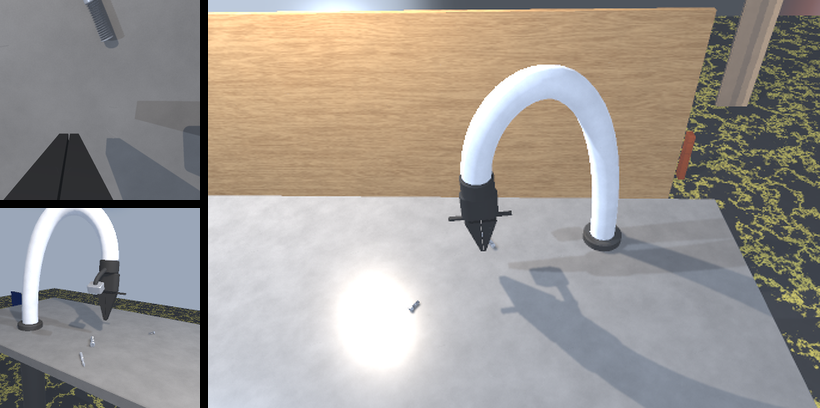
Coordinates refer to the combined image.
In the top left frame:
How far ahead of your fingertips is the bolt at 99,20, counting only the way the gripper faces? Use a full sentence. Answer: The forward offset of the bolt at 99,20 from the gripper's fingertips along the gripper's pointing direction is 1.9 in.
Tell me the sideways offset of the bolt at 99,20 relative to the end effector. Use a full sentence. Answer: I need to move sideways to line up with the bolt at 99,20, and the move is 0.7 in to the right.
